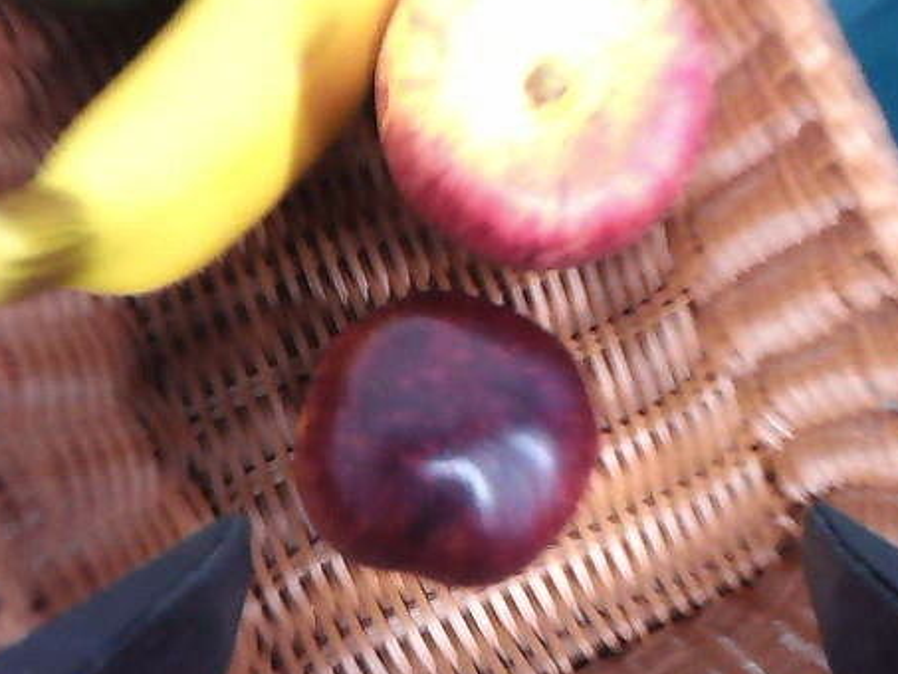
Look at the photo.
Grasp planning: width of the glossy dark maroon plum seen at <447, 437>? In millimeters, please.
Close to 57 mm.
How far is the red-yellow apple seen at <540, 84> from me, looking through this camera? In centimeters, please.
17.0 cm from the camera.
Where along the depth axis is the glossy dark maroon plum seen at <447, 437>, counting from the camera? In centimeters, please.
Depth: 16.0 cm.
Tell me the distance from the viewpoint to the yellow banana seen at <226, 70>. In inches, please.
I'd estimate 7.1 in.
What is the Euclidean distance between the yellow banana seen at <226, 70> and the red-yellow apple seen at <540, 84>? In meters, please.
I get 0.064 m.
